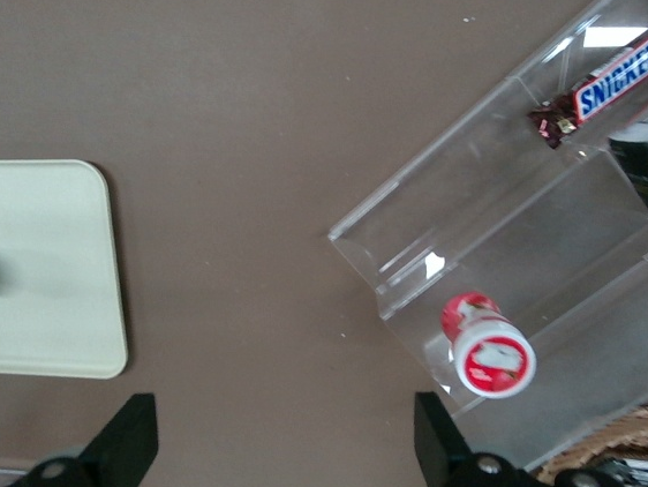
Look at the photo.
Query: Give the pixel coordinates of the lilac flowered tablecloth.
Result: Not in this picture.
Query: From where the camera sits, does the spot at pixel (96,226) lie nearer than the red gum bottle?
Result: No.
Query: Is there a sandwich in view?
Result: No.
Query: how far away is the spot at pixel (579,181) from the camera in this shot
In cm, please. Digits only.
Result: 44.7
